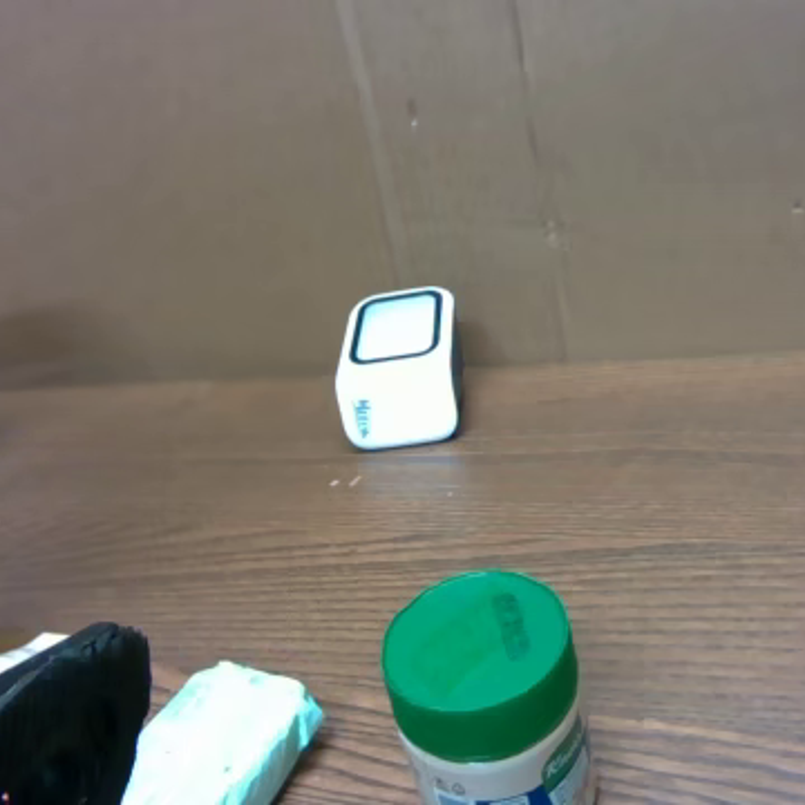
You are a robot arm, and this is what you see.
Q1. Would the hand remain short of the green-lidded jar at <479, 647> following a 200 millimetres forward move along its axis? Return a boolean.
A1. False

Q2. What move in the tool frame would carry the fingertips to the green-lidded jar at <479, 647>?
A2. 6 millimetres left, 104 millimetres down, 113 millimetres forward

